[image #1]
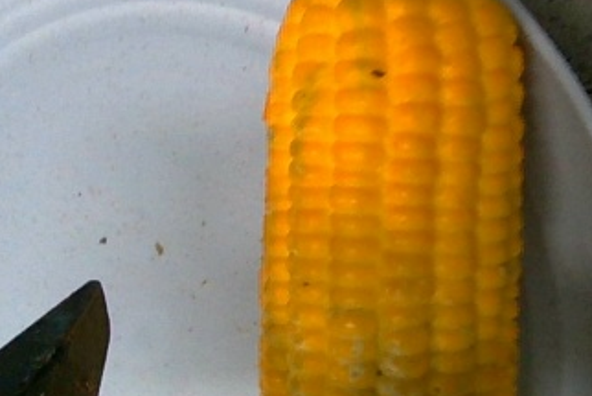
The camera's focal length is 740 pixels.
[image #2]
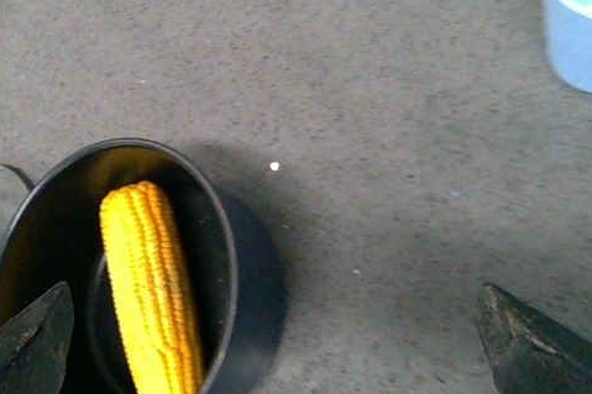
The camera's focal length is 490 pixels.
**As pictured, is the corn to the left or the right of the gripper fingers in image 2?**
left

